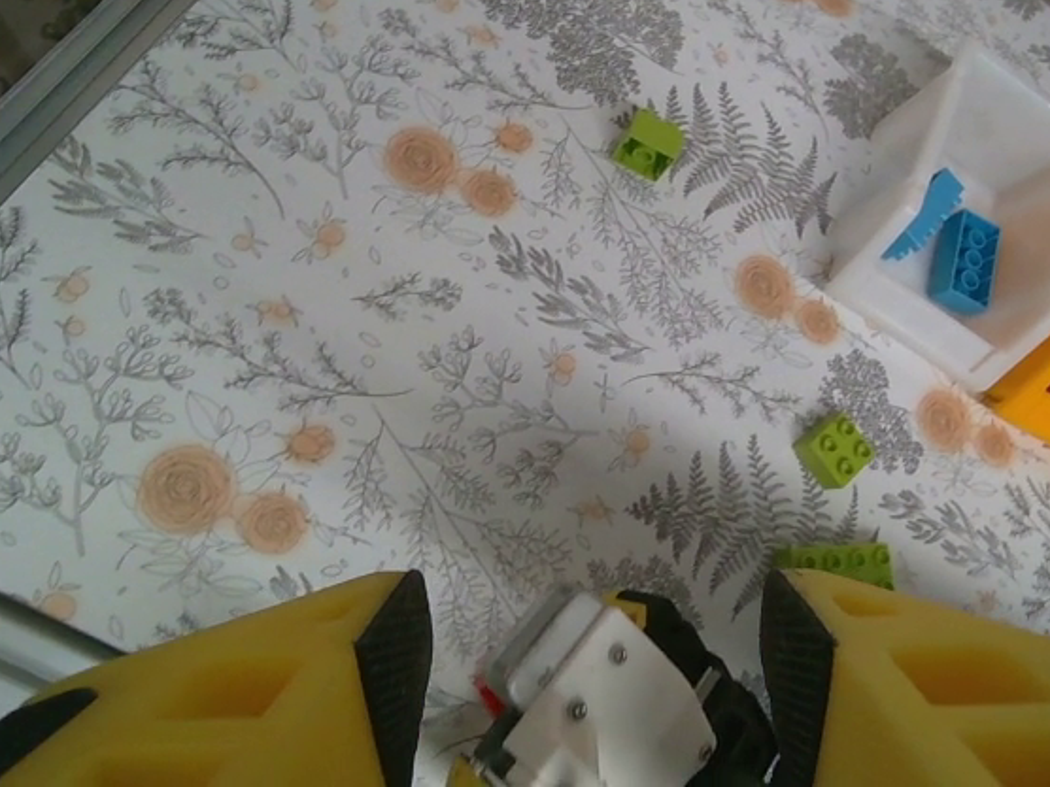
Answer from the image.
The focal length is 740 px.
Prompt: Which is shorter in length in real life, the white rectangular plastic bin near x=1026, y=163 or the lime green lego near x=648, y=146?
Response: lime green lego

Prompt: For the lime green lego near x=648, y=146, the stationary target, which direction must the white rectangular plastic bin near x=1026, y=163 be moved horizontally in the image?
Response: left

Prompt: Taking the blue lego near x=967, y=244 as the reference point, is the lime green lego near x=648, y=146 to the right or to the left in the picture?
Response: left

